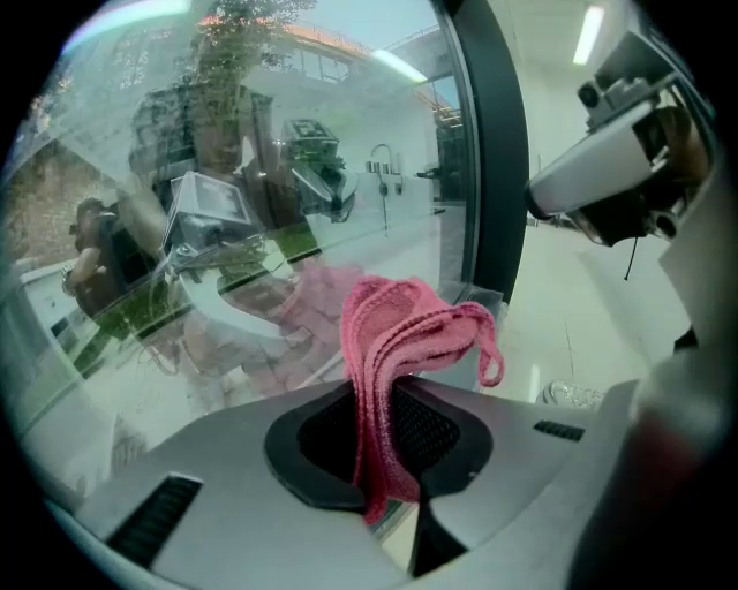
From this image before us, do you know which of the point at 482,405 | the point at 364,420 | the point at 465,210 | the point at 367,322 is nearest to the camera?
the point at 482,405

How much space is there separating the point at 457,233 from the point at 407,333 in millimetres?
348

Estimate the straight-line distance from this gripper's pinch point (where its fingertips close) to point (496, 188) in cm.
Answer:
37.6

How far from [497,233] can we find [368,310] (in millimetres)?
353

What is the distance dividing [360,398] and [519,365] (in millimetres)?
472

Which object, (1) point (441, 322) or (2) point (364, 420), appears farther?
(1) point (441, 322)

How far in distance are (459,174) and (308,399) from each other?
42.1 cm

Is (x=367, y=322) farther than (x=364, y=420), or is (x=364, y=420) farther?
(x=367, y=322)

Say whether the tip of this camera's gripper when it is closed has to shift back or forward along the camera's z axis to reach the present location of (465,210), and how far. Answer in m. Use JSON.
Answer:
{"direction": "forward", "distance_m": 0.211}

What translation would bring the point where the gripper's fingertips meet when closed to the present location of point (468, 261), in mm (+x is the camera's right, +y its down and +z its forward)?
(216, -123, 253)

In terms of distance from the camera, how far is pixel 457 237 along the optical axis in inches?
14.16

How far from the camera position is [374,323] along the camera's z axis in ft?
0.325

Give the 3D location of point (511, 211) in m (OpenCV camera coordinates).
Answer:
(0.271, -0.154, 0.263)

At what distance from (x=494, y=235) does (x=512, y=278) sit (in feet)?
0.330

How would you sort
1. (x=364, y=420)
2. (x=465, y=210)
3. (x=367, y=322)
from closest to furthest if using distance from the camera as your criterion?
(x=364, y=420) → (x=367, y=322) → (x=465, y=210)

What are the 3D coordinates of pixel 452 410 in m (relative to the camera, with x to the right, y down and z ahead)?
(0.030, 0.044, 0.053)

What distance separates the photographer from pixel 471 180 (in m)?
0.284

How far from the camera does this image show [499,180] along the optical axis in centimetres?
25.1

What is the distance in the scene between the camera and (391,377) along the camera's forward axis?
0.278ft

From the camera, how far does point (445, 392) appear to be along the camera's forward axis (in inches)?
2.76

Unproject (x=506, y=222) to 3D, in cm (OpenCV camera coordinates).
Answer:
(26.9, -13.5, 27.8)

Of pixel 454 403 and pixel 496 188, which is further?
pixel 496 188

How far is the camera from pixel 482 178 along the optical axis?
27.0 cm

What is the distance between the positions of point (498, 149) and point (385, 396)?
417mm

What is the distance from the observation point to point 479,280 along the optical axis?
366 mm

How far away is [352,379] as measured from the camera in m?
0.085
